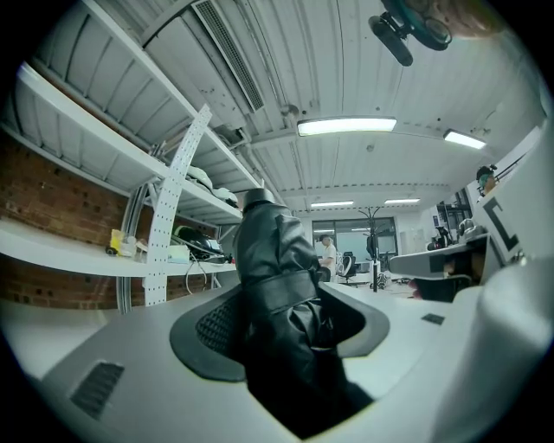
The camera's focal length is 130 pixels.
the point at (185, 212) depth from viewpoint = 1.06 m
spatial distance the point at (185, 212) to the point at (332, 142) = 2.34 m
straight-line distance the point at (322, 227) to the point at (260, 167) = 3.87 m
range the point at (217, 210) to the point at (382, 170) = 3.38 m
camera proximity the point at (260, 269) vs the point at (260, 167) = the point at (260, 269)
the point at (382, 170) distance from viewpoint = 2.46 m
the point at (332, 142) distance to camera = 1.94 m
the point at (322, 227) depth = 5.16 m
